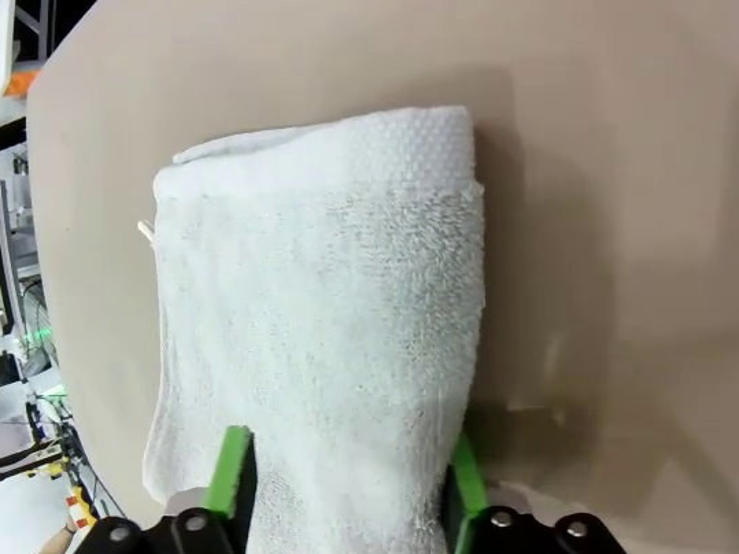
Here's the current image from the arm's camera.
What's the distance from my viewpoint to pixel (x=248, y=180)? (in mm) 172 mm
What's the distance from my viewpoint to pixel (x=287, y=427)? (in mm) 179 mm
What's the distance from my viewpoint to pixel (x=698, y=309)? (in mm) 94 mm
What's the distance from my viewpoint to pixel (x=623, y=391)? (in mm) 110 mm
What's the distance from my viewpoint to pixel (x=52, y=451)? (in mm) 1700 mm
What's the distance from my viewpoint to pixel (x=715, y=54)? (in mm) 79 mm
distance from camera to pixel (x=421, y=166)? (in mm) 120 mm
